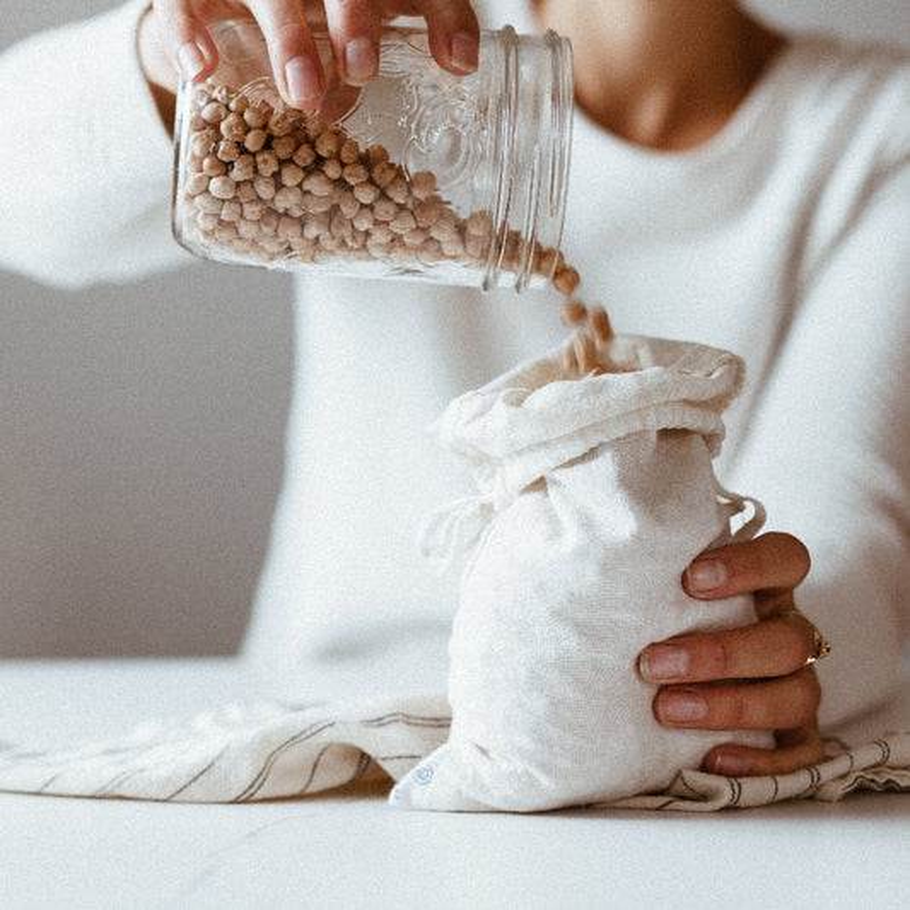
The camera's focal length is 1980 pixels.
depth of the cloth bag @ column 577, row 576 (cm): 66
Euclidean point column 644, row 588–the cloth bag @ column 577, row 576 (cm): 2
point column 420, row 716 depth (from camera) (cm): 73
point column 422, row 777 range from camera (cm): 69
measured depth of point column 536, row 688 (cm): 66
